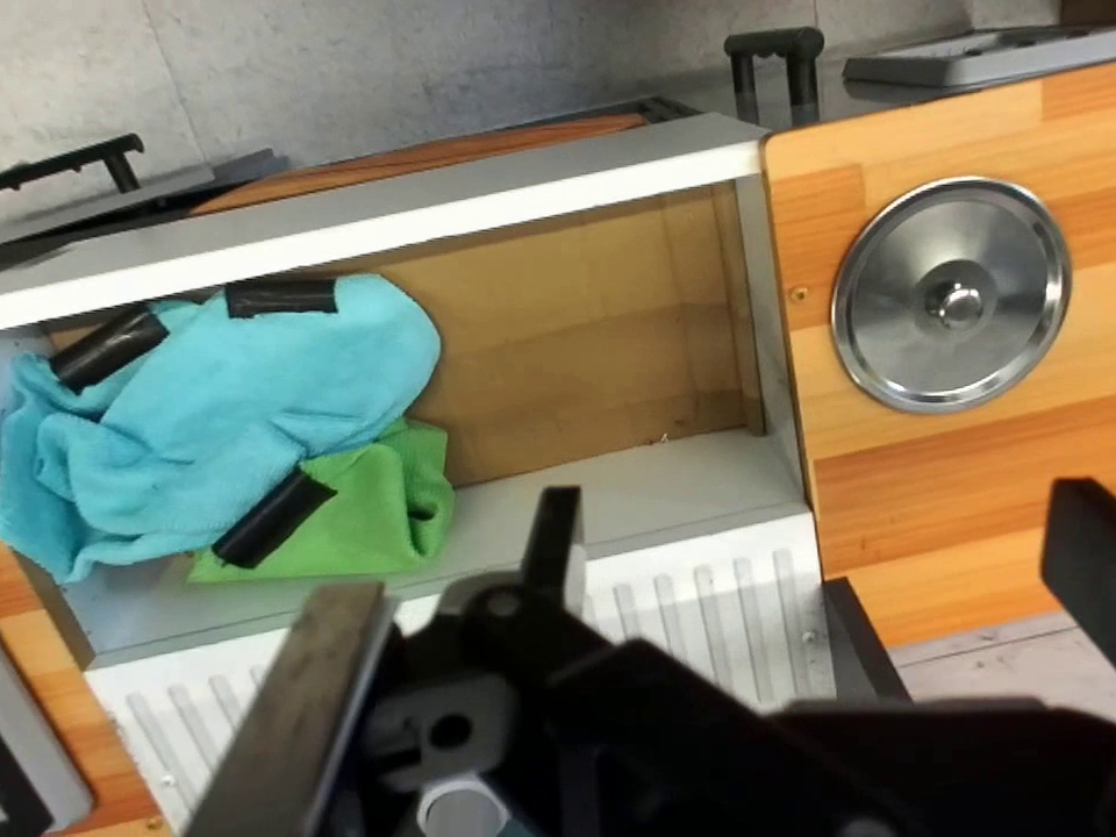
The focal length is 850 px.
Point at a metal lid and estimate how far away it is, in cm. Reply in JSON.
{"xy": [954, 277], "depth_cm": 34.1}
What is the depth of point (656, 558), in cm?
37.9
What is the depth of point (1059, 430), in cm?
37.6
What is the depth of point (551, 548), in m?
0.129
